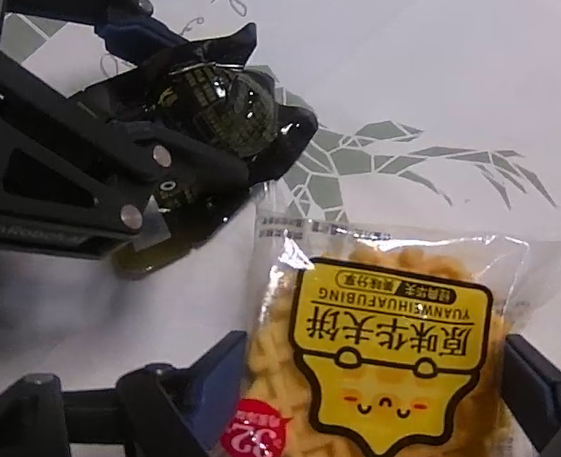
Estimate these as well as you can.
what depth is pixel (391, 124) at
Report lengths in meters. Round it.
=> Approximately 0.22 m.
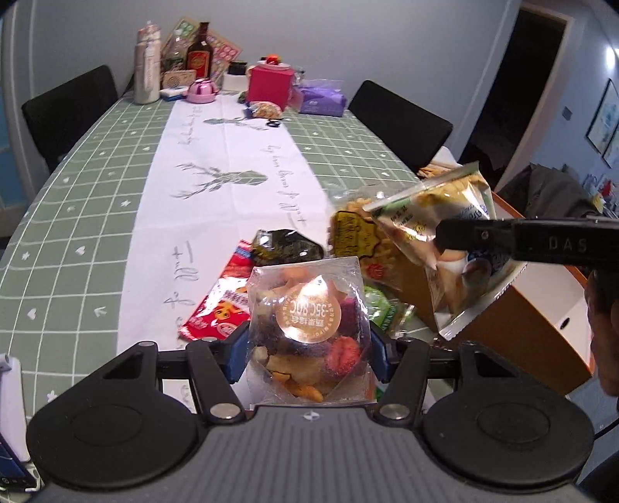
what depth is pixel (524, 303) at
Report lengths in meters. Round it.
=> Approximately 0.22 m.
